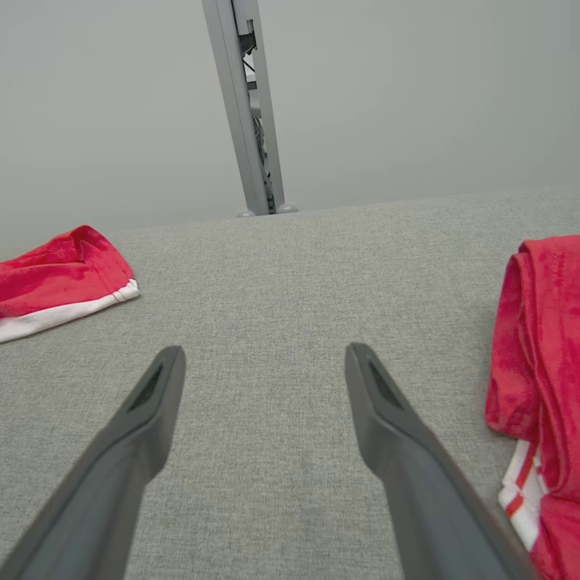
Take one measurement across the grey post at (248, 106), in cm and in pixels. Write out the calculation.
Physical span ≈ 6.7 cm
Opposite edges: (226, 110), (271, 102)
Span in the image = sqrt((271 - 226)^2 + (110 - 102)^2) = 46 px
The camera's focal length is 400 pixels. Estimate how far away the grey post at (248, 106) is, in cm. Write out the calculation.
Depth = focal length * physical span / span in the image = 400 * 6.7 / 46 = 58.3 cm
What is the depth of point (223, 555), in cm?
15.2
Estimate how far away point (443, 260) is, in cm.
27.3
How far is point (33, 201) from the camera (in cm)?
69.5
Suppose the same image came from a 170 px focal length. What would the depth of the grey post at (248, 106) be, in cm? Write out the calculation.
Depth = focal length * physical span / span in the image = 170 * 6.7 / 46 = 24.8 cm
